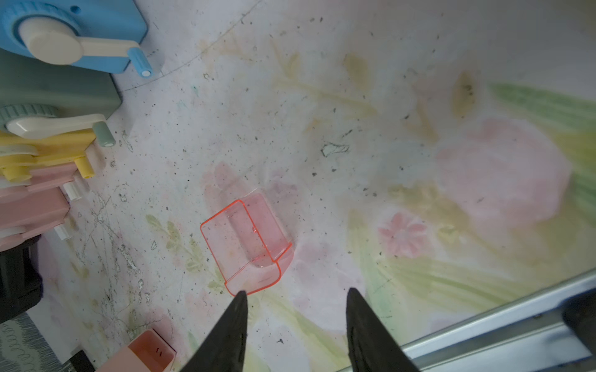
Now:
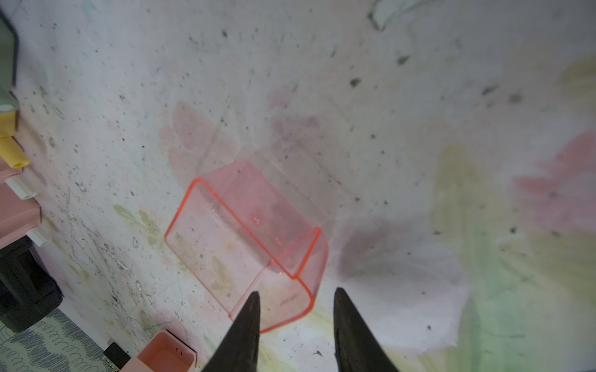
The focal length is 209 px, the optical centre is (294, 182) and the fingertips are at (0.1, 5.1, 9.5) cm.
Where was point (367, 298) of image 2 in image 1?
[316, 293]
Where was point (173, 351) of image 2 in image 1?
[152, 352]
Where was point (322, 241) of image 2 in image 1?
[290, 250]
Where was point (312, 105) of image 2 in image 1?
[294, 179]
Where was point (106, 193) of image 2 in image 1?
[144, 205]
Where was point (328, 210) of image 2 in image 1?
[297, 234]
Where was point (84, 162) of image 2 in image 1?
[135, 181]
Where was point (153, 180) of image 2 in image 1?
[187, 202]
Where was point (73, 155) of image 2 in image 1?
[127, 175]
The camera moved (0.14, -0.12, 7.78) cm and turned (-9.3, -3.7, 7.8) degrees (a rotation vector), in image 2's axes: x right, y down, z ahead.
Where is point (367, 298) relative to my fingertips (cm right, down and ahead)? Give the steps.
Same point in image 1: (316, 293)
Lens distortion: small
Without the rotation = (316, 293) rotated by (9.3, 3.7, -7.8) degrees = (340, 249)
Parallax in y = 249 - 298 = -49 px
Pixels from centre = 249 - 182 = 67 px
Depth = (focal length × move down - pixels from centre × move ahead) / parallax = (209 × (-0.12) - 67 × 7.78) / (-49) = (-25.08 - 521.26) / (-49) = -546.34 / (-49) = 11.1 cm
Right of the camera ≈ 3.9 cm
Down from the camera ≈ 5.8 cm
From the fingertips = (right, down, depth) - fingertips = (3.9, 5.8, 11.1) - (0.1, 5.1, 9.5) = (3.8, 0.7, 1.6) cm
Is that point where the fingertips would close? maybe
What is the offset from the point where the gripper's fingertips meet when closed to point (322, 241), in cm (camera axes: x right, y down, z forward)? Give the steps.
Same point in image 1: (290, 250)
Lens distortion: small, but non-square pixels can throw off triangulation
Depth ≈ 10.0 cm
Right of the camera ≈ 1.3 cm
Down from the camera ≈ 2.6 cm
From the fingertips = (right, down, depth) - fingertips = (1.3, 2.6, 10.0) - (0.1, 5.1, 9.5) = (1.2, -2.5, 0.5) cm
Is that point where the fingertips would close? no
